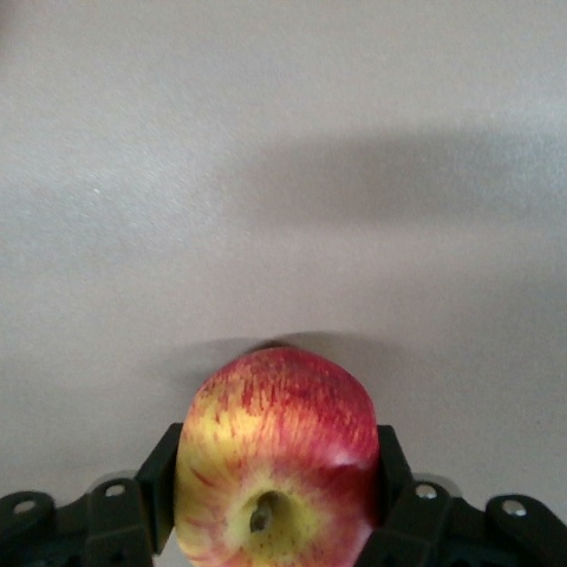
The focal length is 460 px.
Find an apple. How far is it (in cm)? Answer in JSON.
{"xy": [278, 469], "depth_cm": 12.3}
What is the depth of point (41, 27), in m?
0.15
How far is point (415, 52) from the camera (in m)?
0.16
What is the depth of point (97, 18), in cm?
15.3
